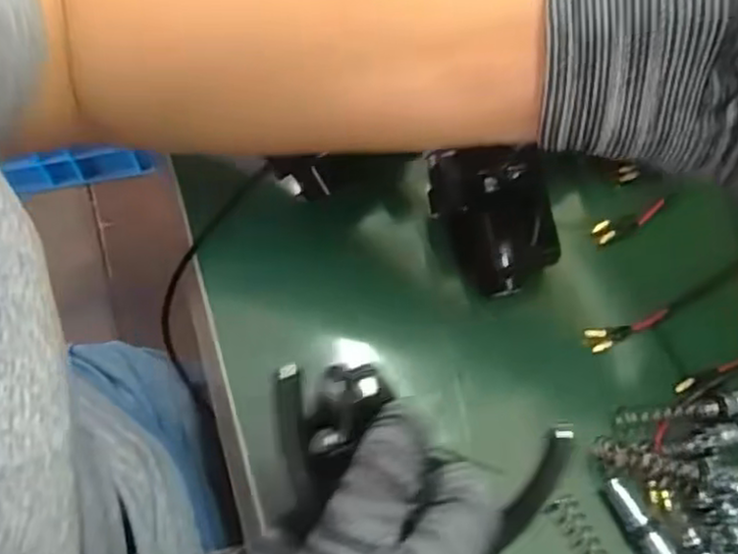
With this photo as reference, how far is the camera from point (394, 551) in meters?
0.221

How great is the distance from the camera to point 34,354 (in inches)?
8.07

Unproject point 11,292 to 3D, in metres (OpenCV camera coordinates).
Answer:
(-0.102, 0.004, 0.203)

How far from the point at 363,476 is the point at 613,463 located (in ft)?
0.454

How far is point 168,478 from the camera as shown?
38.0 centimetres

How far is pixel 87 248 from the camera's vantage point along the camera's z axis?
1187 millimetres

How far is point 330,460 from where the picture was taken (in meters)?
0.260

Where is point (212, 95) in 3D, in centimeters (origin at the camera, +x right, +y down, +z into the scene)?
(-6.2, -7.2, 28.3)

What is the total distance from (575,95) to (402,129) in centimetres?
6.3

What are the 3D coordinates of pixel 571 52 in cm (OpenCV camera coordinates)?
(6.5, -7.2, 22.8)

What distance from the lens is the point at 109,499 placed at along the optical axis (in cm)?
31.3

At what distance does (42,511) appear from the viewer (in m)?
0.201

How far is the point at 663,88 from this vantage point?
226 mm

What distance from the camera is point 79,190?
1190 millimetres
